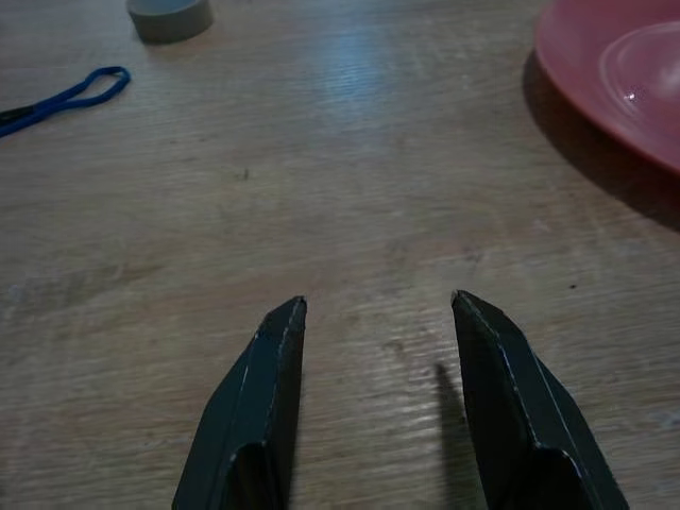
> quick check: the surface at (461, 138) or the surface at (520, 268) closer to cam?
The surface at (520, 268)
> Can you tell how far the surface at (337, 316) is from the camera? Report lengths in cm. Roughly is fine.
~14 cm
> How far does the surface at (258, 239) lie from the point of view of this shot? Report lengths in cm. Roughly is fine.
~16 cm
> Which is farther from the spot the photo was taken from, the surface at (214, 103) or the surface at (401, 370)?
The surface at (214, 103)
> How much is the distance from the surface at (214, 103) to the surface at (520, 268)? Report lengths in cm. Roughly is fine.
~17 cm
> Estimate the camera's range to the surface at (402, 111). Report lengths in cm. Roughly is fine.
~20 cm
